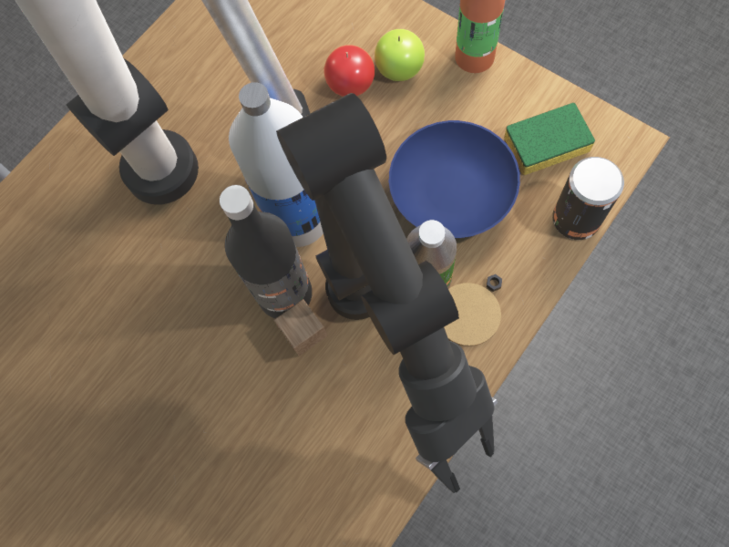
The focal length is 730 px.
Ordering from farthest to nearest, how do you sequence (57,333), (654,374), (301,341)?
(654,374) → (57,333) → (301,341)

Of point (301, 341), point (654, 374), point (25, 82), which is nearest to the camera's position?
point (301, 341)

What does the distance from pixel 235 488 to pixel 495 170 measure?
1.807 feet

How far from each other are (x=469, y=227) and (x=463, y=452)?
37.42 inches

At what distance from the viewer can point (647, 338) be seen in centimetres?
186.0

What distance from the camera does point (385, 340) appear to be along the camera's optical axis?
0.668m

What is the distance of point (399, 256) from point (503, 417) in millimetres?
1296

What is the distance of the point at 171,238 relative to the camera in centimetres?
103.2

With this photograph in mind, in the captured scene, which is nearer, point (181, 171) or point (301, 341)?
point (301, 341)

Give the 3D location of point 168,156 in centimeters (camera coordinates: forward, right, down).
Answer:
(100.0, -27.0, -16.1)

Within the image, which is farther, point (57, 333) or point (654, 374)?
point (654, 374)

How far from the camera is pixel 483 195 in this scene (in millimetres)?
1021

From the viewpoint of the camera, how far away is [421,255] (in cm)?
86.6

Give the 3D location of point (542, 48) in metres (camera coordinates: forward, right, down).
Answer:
(2.166, 0.531, -0.670)

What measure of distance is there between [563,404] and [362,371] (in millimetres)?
1020

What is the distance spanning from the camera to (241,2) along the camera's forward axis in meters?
0.736

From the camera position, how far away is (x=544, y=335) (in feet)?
6.161

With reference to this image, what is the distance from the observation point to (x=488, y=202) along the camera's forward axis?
101.3 cm

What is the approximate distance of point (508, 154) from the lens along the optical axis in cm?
100.4

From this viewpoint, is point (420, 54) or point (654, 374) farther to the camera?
point (654, 374)

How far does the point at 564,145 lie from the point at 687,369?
41.88 inches

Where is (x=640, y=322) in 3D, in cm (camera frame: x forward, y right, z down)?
(187.5, 71.2, 12.6)

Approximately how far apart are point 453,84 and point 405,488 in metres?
0.586
